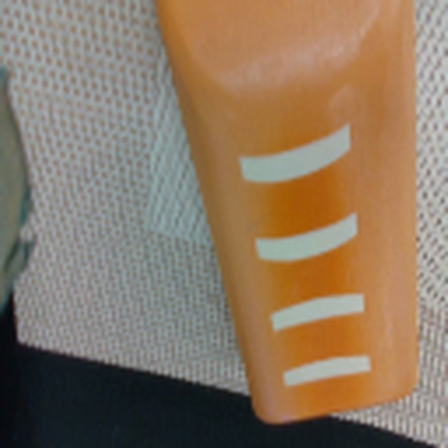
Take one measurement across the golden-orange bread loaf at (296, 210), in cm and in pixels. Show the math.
Actual size ≈ 4.4 cm
Endpoints: (206, 211), (413, 209)
Size in the image = √((413 − 206)² + (211 − 209)²) = 207 px
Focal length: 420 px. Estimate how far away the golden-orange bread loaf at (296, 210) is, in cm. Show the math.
Depth = focal length × actual size ÷ size in the image = 420 × 4.4 ÷ 207 = 8.9 cm
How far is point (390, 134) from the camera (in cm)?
8.5
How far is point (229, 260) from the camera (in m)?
0.099
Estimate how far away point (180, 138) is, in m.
0.112
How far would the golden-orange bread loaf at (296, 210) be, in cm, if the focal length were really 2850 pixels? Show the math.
Depth = focal length × actual size ÷ size in the image = 2850 × 4.4 ÷ 207 = 60.6 cm
